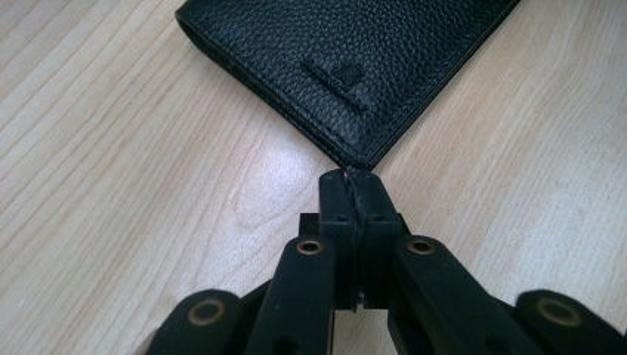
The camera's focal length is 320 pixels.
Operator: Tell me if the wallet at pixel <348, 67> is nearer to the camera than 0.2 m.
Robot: yes
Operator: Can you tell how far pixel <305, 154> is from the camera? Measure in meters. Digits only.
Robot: 0.120
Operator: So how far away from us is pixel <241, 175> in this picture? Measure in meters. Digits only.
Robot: 0.118
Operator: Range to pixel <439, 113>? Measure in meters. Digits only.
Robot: 0.123
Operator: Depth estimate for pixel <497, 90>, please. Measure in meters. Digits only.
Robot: 0.126
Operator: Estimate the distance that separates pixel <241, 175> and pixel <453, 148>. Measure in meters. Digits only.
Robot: 0.079
